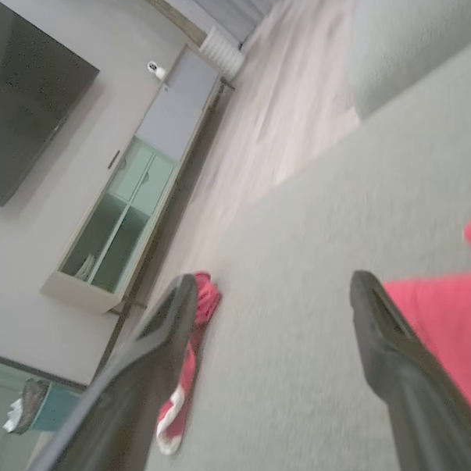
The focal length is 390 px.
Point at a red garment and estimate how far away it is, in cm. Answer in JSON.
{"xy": [169, 437], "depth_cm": 36.5}
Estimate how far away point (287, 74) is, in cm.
205.5
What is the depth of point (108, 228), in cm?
217.1
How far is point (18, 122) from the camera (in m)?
2.254
